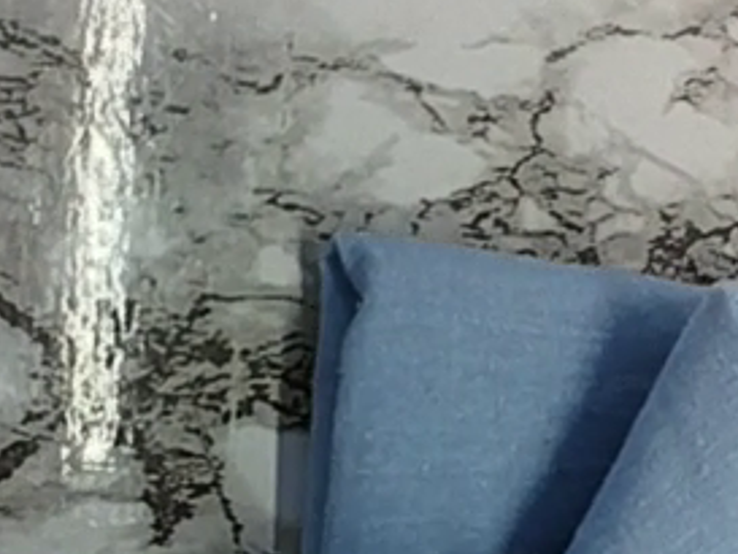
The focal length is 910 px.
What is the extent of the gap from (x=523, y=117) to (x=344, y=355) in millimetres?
49

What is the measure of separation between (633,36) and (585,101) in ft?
0.055

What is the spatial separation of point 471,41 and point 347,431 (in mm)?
61

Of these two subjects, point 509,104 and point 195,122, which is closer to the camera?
point 195,122

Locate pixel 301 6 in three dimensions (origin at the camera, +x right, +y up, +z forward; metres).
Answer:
(-0.009, 0.037, 0.121)

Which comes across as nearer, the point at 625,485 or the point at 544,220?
the point at 625,485

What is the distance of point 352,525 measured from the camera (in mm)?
110

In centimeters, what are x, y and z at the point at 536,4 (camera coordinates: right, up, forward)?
(2.6, 4.3, 13.7)

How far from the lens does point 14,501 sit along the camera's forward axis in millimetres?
105

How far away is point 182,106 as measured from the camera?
114mm

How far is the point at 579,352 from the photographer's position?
117mm

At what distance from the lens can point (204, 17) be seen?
115 millimetres

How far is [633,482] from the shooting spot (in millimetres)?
109

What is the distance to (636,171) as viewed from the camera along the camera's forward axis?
0.480 ft

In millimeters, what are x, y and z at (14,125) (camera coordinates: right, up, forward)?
(-43, 19, 105)

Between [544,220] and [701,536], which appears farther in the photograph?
[544,220]

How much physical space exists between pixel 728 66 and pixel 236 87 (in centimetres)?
9.2

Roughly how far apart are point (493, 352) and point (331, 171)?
3.3cm

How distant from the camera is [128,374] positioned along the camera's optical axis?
11.2 centimetres

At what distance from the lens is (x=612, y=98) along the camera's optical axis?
5.67 inches

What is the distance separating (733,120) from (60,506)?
0.130 meters
